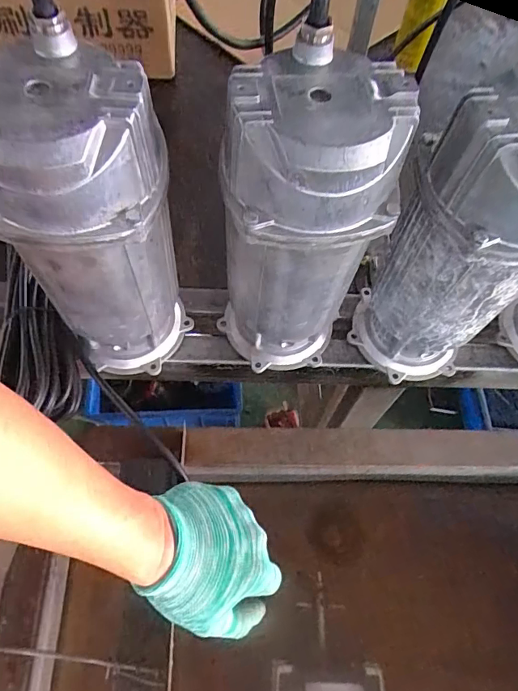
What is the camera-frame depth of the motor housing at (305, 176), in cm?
41.7
